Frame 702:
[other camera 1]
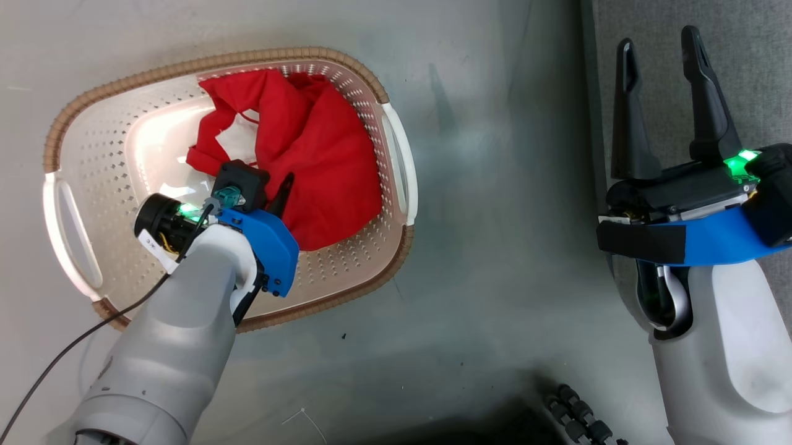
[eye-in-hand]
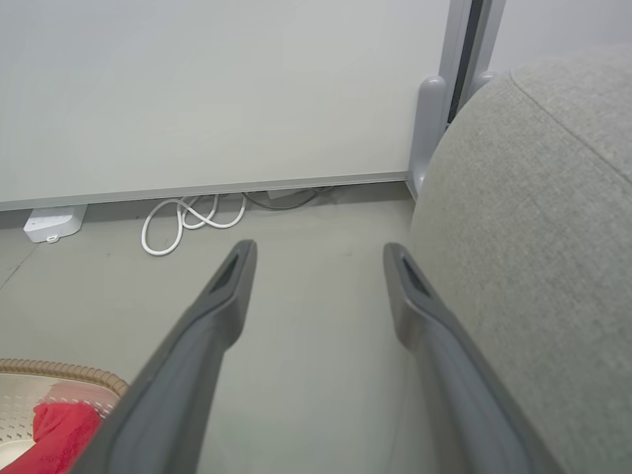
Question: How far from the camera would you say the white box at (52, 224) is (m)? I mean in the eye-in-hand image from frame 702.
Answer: The white box at (52, 224) is at a depth of 0.610 m.

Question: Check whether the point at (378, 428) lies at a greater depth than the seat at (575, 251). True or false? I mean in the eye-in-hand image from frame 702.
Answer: true

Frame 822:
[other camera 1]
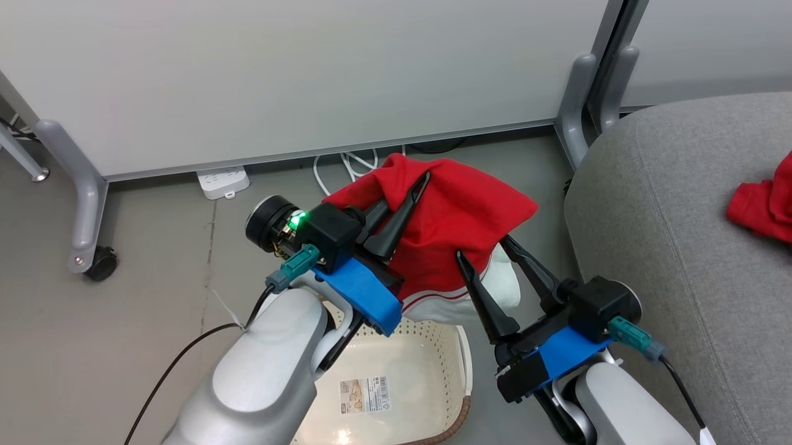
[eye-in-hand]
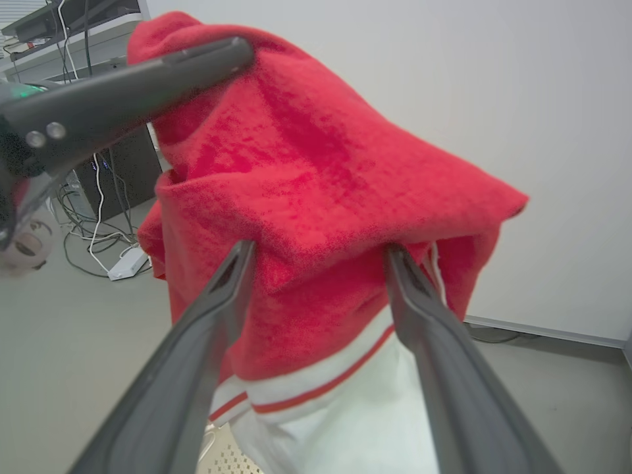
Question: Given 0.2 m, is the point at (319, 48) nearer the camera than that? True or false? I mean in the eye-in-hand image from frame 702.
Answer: false

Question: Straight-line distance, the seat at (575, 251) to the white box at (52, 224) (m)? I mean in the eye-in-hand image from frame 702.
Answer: A straight line from the seat at (575, 251) to the white box at (52, 224) would be 0.778 m long.

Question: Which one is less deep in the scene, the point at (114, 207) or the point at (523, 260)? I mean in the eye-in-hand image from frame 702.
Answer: Between the point at (114, 207) and the point at (523, 260), the one closer to the camera is the point at (523, 260).

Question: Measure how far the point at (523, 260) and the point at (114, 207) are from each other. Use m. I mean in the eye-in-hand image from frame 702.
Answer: Taking depth into account, the point at (523, 260) and the point at (114, 207) are 0.759 m apart.

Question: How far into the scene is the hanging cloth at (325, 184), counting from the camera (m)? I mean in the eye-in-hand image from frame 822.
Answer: The hanging cloth at (325, 184) is at a depth of 0.094 m.

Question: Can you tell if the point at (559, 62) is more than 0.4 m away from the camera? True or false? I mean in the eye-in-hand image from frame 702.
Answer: false

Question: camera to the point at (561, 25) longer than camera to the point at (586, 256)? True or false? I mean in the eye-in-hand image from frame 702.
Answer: true

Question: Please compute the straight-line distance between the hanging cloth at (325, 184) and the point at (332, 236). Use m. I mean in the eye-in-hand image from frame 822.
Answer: The hanging cloth at (325, 184) and the point at (332, 236) sit about 0.017 m from each other.

